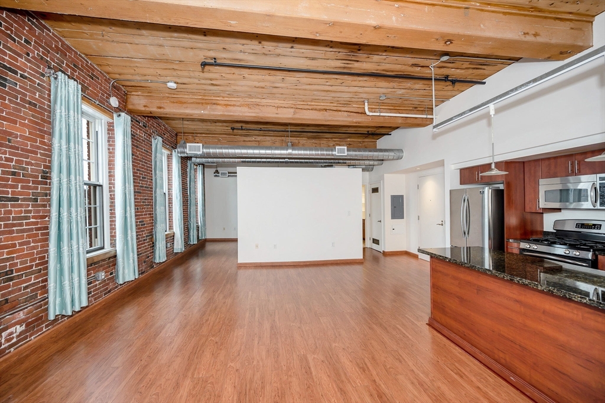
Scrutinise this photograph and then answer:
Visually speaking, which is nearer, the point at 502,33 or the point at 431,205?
the point at 502,33

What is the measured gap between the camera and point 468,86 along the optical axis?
436cm

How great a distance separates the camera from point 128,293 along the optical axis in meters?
4.27

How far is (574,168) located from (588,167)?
139mm

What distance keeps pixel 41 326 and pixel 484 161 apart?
614 centimetres

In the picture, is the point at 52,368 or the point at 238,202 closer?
the point at 52,368

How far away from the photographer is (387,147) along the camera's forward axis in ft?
24.1

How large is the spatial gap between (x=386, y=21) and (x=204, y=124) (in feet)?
16.5

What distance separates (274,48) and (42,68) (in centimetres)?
248

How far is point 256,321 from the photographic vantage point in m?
3.28

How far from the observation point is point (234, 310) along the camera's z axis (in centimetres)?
364

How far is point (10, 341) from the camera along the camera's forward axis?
2.40 m

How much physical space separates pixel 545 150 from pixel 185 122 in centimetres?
654

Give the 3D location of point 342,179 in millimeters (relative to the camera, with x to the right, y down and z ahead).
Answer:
(1041, -578, 6680)

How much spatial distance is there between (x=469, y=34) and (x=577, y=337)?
2616 mm

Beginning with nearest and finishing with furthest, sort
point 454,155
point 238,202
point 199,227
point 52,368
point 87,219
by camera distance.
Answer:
point 52,368 < point 87,219 < point 454,155 < point 238,202 < point 199,227

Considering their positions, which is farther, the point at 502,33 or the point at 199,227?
the point at 199,227

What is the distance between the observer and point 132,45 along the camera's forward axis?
10.1 ft

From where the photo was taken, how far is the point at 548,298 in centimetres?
185

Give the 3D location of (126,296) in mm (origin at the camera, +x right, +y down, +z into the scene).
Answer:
(-2801, 1516, 4137)

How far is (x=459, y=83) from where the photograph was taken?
422cm

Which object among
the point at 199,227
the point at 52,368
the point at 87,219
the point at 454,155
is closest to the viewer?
the point at 52,368

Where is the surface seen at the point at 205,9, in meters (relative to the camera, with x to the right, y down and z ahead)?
(-0.77, -1.54, 2.08)
